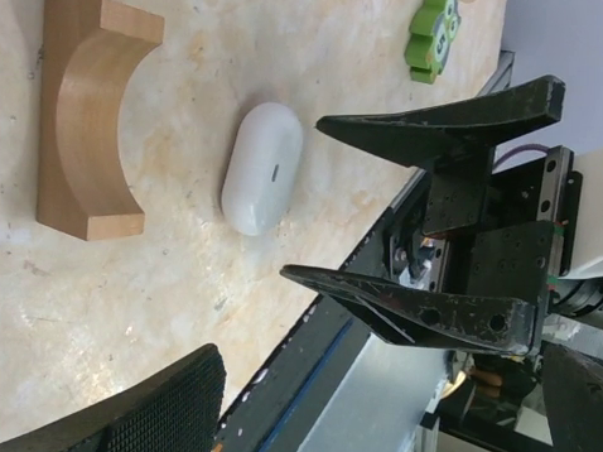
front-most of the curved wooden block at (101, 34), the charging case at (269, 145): The curved wooden block
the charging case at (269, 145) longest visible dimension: 6.8 cm
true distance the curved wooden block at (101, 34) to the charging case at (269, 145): 11.2 cm
